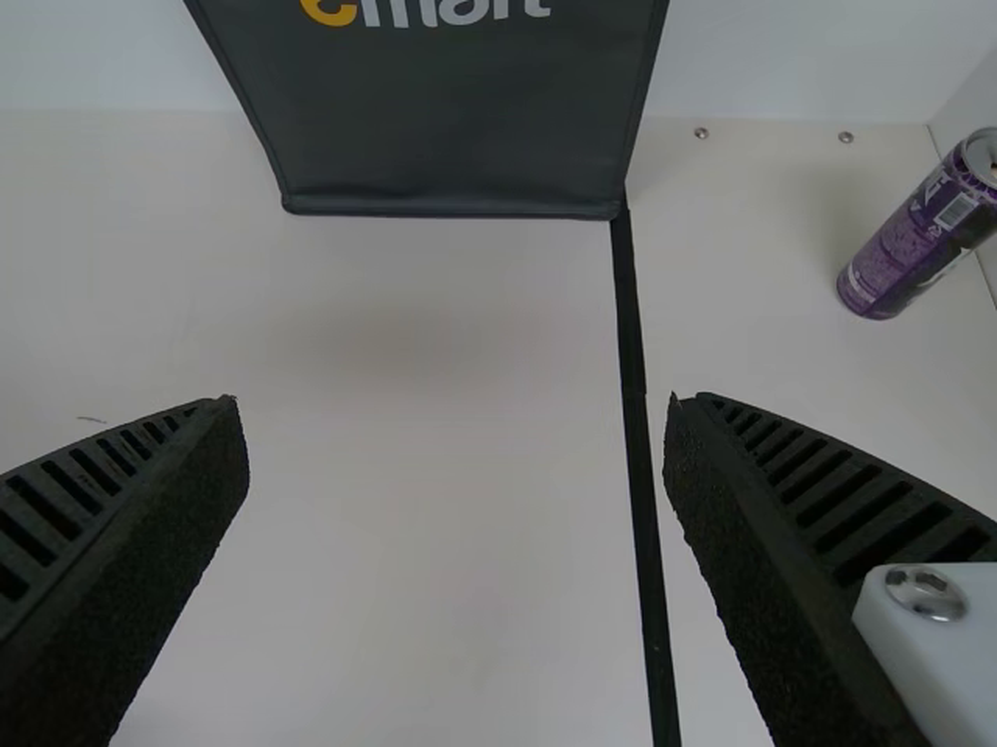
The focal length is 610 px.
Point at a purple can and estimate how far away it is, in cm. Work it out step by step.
Pixel: (919, 234)
Endpoints: (903, 201), (964, 256)
Size in the image = √((964 - 903)² + (256 - 201)²) = 82 px
Physical size ≈ 5.5 cm
Distance = focal length · physical size / size in the image = 610 · 5.5 / 82 = 40.9 cm
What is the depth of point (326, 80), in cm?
42.4
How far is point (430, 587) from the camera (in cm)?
41.1
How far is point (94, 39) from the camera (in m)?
0.531
